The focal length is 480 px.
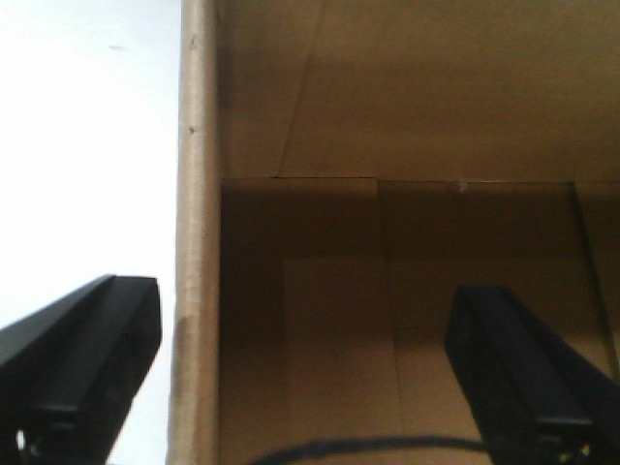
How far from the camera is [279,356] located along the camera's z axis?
33.6 cm

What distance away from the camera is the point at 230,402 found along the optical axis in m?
0.321

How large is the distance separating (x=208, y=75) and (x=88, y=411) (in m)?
0.101

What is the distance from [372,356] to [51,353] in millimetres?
285

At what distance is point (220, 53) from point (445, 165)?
0.737 ft

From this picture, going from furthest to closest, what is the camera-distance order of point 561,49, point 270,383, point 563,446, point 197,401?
1. point 270,383
2. point 561,49
3. point 197,401
4. point 563,446

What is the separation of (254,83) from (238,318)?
0.556 ft

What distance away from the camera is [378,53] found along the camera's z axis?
245 mm

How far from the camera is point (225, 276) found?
36.0 centimetres

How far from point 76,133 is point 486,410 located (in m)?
0.378

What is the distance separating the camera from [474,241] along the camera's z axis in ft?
1.313

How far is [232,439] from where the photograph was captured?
31.0cm

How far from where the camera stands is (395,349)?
350 mm

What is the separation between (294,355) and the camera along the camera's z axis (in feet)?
1.107

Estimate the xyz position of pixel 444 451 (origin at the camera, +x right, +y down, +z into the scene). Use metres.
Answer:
(0.100, 0.166, 0.324)

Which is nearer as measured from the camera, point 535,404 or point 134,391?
point 535,404

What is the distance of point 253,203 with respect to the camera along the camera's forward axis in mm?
383

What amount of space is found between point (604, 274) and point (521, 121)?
6.84 inches

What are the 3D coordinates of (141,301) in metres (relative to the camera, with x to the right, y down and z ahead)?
(-0.035, 0.021, 0.108)

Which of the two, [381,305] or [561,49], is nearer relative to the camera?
[561,49]

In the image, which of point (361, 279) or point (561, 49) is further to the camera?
point (361, 279)

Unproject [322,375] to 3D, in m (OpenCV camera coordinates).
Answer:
(0.018, 0.117, 0.333)

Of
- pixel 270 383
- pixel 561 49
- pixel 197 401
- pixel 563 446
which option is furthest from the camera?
pixel 270 383
